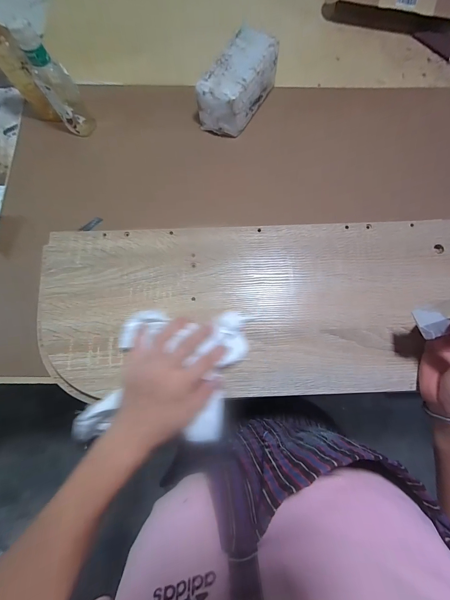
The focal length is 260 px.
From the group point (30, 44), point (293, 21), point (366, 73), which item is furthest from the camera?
point (293, 21)

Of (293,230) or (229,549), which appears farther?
(293,230)

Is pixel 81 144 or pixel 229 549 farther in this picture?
pixel 81 144

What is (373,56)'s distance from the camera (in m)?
0.709

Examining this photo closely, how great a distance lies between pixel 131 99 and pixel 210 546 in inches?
32.80

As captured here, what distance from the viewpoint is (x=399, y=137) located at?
0.533m

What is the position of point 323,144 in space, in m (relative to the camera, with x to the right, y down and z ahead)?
(0.254, -0.395, 0.659)

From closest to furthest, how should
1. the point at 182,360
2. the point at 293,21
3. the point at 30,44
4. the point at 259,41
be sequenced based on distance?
the point at 182,360, the point at 30,44, the point at 259,41, the point at 293,21

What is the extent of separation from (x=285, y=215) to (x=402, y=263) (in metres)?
0.448

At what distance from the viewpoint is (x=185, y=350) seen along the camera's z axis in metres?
0.312

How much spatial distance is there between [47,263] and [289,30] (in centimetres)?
96.8

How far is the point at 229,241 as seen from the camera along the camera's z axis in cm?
37.4

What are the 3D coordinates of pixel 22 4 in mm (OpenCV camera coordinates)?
(-615, -904, 864)

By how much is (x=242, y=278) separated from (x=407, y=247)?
0.242 meters

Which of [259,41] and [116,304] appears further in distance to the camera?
[259,41]

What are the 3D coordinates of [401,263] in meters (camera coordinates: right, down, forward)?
(0.250, -0.051, 0.353)

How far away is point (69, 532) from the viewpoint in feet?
0.732

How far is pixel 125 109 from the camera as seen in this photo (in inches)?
25.71

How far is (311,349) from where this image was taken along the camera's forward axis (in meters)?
0.331

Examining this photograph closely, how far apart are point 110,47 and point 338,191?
0.744m

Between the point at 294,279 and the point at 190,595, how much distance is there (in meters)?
0.317

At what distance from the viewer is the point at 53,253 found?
0.384 meters

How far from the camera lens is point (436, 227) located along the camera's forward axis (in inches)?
14.20
